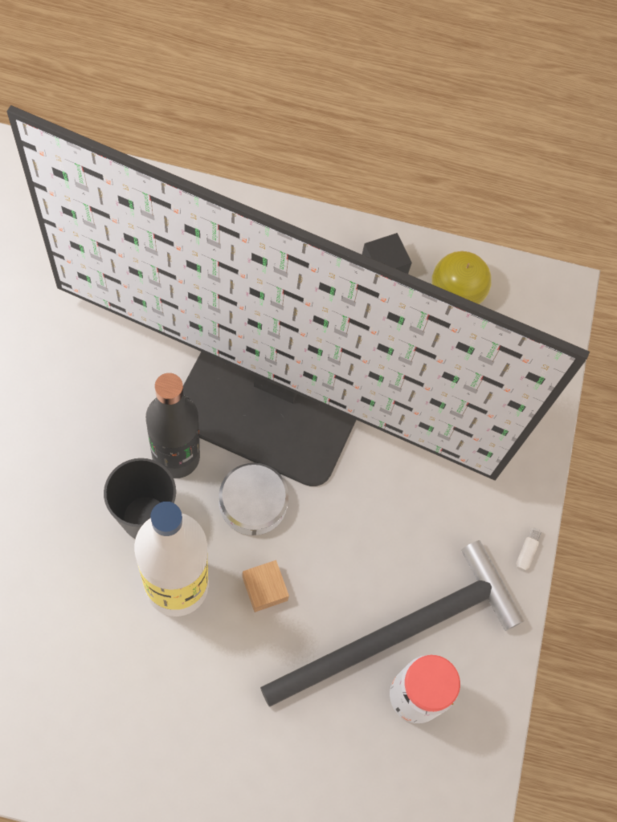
the depth at the surface at [388, 258]?
[A] 7 feet [B] 5 feet
Answer: B
The jar at [425, 689]: more than 2 feet from the lens or not?
[A] No [B] Yes
Answer: B
Looking at this photo, what's the depth of the hammer at [406, 627]? A rough figure will do.
Answer: 4 feet
Estimate depth: the surface at [377, 350].
[A] 1 foot [B] 2 feet [C] 4 feet
Answer: C
Estimate the distance from the camera to the cup at [137, 492].
[A] 5 feet [B] 2 feet
Answer: A
Judge whether the bottle at [173, 427] lies more than 2.9 feet away from the camera.
[A] Yes [B] No
Answer: A
Guess how far the surface at [107, 34] is from the lens.
[A] 14 feet [B] 8 feet
Answer: B
distance from camera to the surface at [548, 794]?
[A] 7 feet [B] 14 feet
Answer: A
